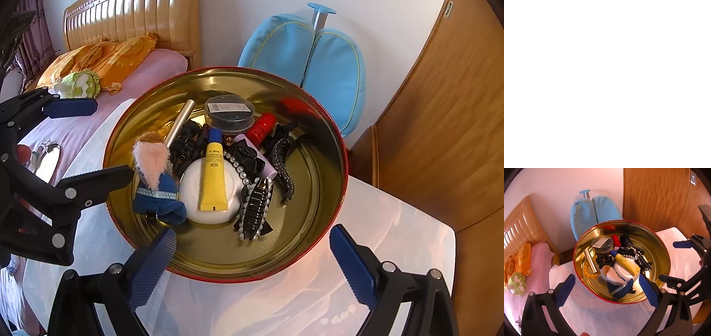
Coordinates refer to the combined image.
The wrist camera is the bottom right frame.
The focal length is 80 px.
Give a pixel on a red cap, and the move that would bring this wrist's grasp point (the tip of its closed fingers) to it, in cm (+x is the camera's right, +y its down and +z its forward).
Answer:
(616, 242), offset (3.5, -7.2, 15.3)

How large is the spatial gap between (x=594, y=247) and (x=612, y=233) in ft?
0.327

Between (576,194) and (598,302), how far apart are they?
0.913 metres

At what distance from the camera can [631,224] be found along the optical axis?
273mm

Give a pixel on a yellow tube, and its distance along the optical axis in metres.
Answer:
[627, 263], 0.212 metres

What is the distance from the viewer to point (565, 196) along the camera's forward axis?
58.6 centimetres

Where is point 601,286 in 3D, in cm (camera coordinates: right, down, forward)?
(-1.7, 9.8, 21.9)

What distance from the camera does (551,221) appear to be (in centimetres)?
71.7

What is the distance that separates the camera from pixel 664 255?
19.3cm

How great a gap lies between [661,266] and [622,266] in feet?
0.429

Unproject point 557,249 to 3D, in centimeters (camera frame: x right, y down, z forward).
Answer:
(-75.3, -5.3, 106.3)

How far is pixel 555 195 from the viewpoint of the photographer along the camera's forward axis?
1.708 ft

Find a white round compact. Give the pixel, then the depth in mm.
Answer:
(624, 272), 210 mm

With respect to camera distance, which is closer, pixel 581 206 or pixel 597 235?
pixel 597 235

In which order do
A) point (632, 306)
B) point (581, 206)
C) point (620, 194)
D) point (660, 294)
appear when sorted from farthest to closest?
1. point (620, 194)
2. point (581, 206)
3. point (632, 306)
4. point (660, 294)

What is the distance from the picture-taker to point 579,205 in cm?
46.2

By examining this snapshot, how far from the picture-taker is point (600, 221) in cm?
61.9

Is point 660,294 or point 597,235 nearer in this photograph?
point 660,294

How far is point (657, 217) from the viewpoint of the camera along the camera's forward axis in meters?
0.530

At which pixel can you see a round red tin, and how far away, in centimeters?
[664, 250], 19.4 centimeters

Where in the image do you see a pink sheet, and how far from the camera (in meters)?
(539,261), 0.540 meters

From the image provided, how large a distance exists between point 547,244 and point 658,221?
1.161m

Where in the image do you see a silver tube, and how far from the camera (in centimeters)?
(590,261), 24.4 centimeters
